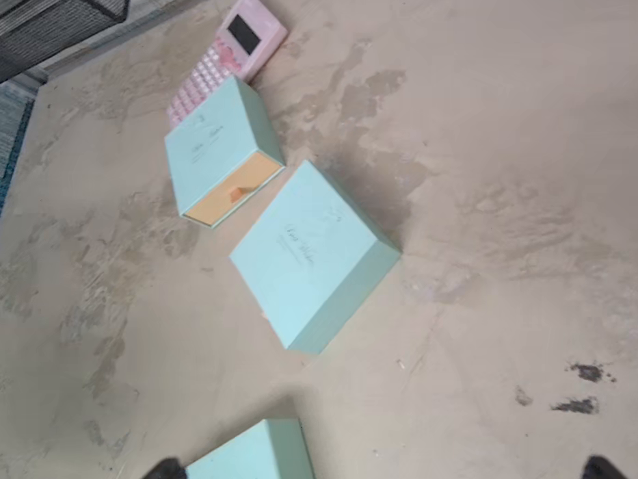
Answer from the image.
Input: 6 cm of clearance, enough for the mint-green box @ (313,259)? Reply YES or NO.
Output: NO
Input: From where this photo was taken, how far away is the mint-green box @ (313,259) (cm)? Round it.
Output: 32 cm
